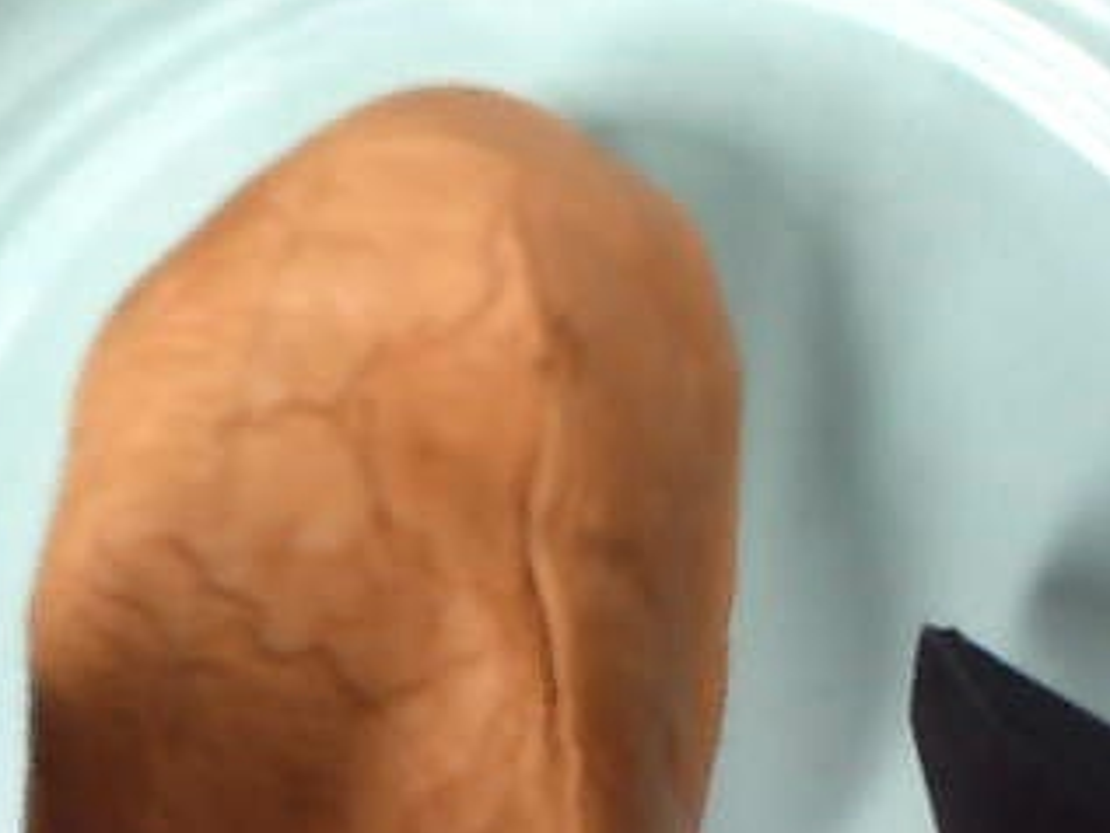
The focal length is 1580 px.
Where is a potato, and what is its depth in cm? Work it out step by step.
Pixel: (386, 561)
Endpoints: (32, 615), (722, 634)
Apparent size = √((722 − 32)² + (634 − 615)²) = 690 px
Real size ≈ 5.4 cm
Distance from the camera = focal length × real size ÷ apparent size = 1580 × 5.4 ÷ 690 = 12.4 cm
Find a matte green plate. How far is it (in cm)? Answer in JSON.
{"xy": [1087, 141], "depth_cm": 14.9}
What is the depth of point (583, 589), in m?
0.11
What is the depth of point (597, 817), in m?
0.11
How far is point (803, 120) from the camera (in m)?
0.16
